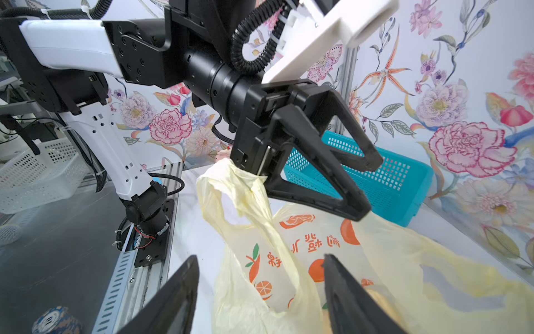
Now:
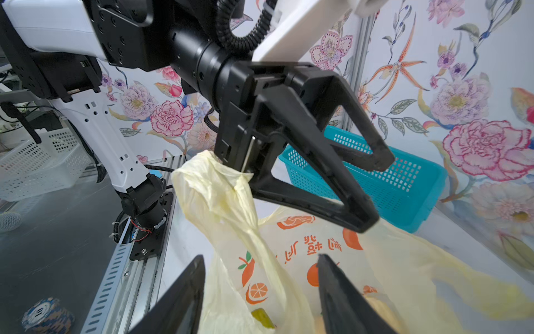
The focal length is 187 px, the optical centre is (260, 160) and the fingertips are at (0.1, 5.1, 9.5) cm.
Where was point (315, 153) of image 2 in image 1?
[319, 158]
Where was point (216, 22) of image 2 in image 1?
[231, 50]
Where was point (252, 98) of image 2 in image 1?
[265, 115]
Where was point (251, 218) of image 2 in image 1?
[267, 213]
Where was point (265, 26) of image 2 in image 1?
[271, 52]
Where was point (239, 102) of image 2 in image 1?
[254, 117]
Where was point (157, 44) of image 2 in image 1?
[172, 66]
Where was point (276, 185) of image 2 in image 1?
[286, 186]
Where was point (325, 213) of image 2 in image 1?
[327, 207]
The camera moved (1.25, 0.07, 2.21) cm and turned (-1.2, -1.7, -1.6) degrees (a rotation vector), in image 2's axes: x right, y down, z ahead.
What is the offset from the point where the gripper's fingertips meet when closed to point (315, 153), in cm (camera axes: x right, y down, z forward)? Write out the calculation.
Match in image 1: (319, 158)
Lens distortion: small
Corrected for the turn = (319, 158) rotated by (1.2, 1.7, 1.6) degrees = (325, 156)
Disparity in x = 325 - 315 = 10 px
Pixels from centre = 325 - 260 = 65 px
Depth = (focal length × move right - pixels from centre × move ahead) / disparity = (187 × 1.25 - 65 × 2.21) / 10 = (233.75 - 143.65) / 10 = 90.1 / 10 = 9.0 cm
Right of the camera = (x - centre x) × depth / focal length = (315 - 260) × 9.0 / 187 = 2.6 cm
Down from the camera = (y - centre y) × depth / focal length = (153 - 160) × 9.0 / 187 = -0.3 cm
From the fingertips = (right, down, depth) - fingertips = (2.6, -0.3, 9.0) - (0.1, 5.1, 9.5) = (2.5, -5.4, -0.5) cm
Between the fingers? no
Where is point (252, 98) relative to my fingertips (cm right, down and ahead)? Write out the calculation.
Match in image 1: (265, 115)
Lens distortion: small
Corrected for the turn = (265, 115) rotated by (1.2, 1.7, 1.6) degrees = (272, 111)
Disparity in x = 272 - 252 = 20 px
Pixels from centre = 272 - 260 = 12 px
Depth = (focal length × move right - pixels from centre × move ahead) / disparity = (187 × 1.25 - 12 × 2.21) / 20 = (233.75 - 26.52) / 20 = 207.23 / 20 = 10.4 cm
Right of the camera ≈ -0.5 cm
Down from the camera ≈ -3.2 cm
From the fingertips = (right, down, depth) - fingertips = (-0.5, -3.2, 10.4) - (0.1, 5.1, 9.5) = (-0.6, -8.3, 0.9) cm
Between the fingers? no
